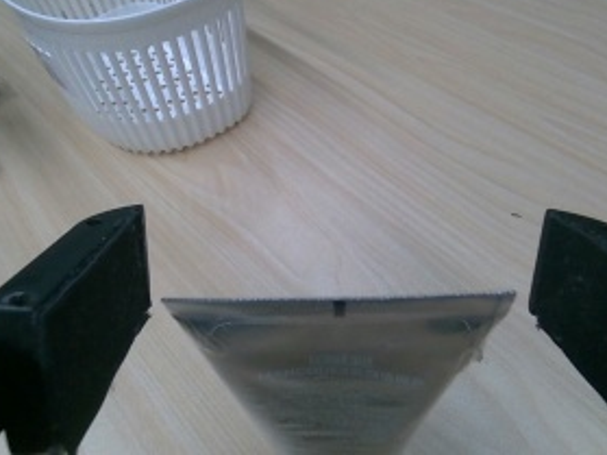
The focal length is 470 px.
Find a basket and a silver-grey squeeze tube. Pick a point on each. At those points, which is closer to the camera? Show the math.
Basket: at (127, 53), depth ≈ 24.1 cm
Silver-grey squeeze tube: at (344, 379), depth ≈ 9.7 cm
Comparison: 9.7 < 24.1
Answer: silver-grey squeeze tube
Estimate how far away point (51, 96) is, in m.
0.358
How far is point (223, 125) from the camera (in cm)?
30.7
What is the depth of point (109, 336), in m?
0.081
